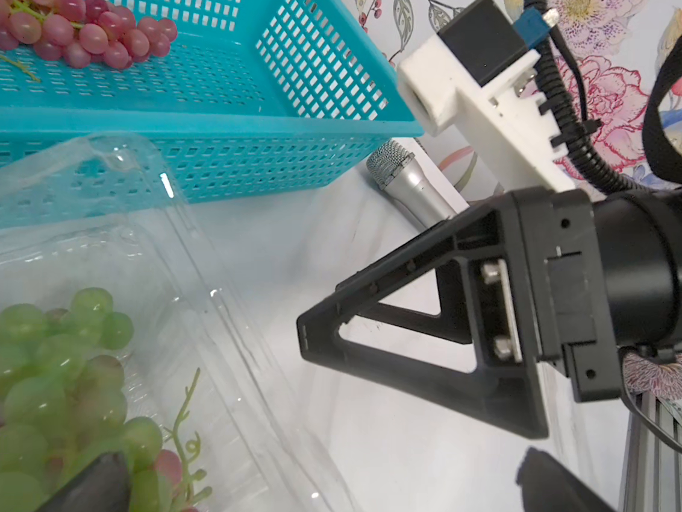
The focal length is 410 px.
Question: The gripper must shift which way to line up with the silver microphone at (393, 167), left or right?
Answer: Right, that's it.

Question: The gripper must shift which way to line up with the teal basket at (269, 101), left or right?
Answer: Left, that's it.

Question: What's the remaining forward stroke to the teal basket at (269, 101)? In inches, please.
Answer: Around 14.7 in to go.

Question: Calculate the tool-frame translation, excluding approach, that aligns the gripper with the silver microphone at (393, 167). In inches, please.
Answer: It's 2.7 in right and 1.2 in down in the gripper's frame.

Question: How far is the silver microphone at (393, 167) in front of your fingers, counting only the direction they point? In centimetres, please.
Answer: Close to 34.5 cm.

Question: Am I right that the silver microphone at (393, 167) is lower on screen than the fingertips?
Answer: No.

